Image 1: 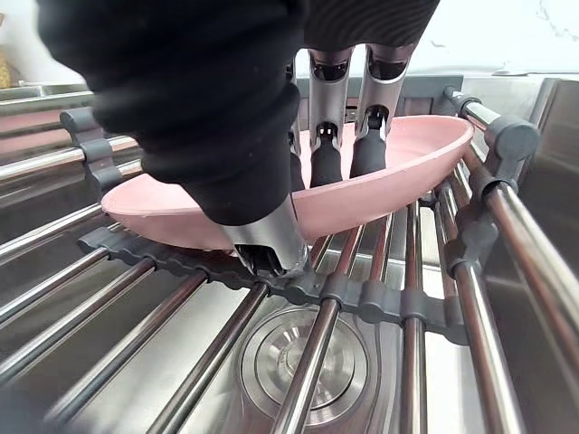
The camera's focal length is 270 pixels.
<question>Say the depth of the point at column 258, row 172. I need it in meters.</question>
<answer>0.061</answer>
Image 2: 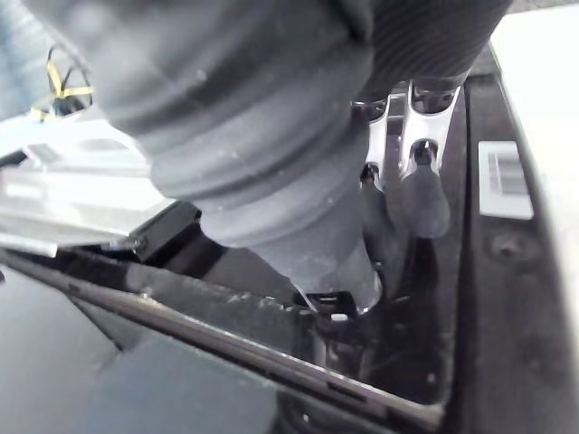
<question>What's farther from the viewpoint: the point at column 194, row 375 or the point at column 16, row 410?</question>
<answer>point at column 16, row 410</answer>
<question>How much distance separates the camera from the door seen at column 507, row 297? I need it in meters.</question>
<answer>0.073</answer>
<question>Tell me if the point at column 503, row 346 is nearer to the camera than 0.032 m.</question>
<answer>No.</answer>
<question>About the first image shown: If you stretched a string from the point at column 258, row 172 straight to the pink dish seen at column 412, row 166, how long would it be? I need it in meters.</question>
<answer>0.057</answer>
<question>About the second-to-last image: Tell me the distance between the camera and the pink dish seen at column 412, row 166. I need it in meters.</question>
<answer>0.090</answer>
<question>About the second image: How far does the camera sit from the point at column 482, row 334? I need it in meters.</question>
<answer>0.068</answer>
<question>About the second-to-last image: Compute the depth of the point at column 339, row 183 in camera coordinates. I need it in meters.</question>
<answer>0.089</answer>
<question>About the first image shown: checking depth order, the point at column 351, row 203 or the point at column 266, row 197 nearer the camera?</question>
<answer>point at column 266, row 197</answer>
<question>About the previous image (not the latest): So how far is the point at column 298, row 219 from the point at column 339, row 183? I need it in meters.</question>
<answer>0.018</answer>
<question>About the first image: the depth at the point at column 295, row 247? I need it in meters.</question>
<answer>0.088</answer>
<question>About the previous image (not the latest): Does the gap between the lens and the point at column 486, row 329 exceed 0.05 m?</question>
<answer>Yes.</answer>
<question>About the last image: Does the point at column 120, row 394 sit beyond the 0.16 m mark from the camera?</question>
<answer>No.</answer>
